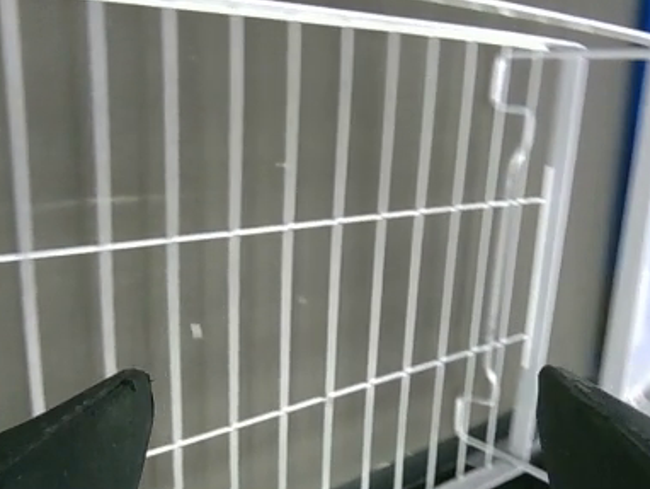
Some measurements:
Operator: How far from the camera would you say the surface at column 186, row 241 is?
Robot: About 29.3 cm.
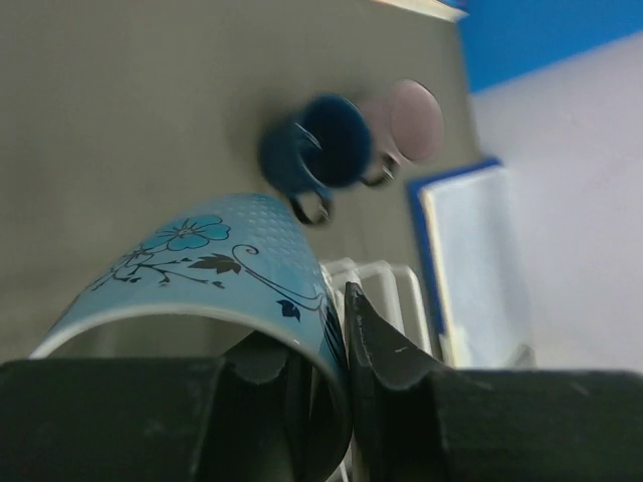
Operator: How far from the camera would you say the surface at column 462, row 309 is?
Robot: About 58.5 cm.
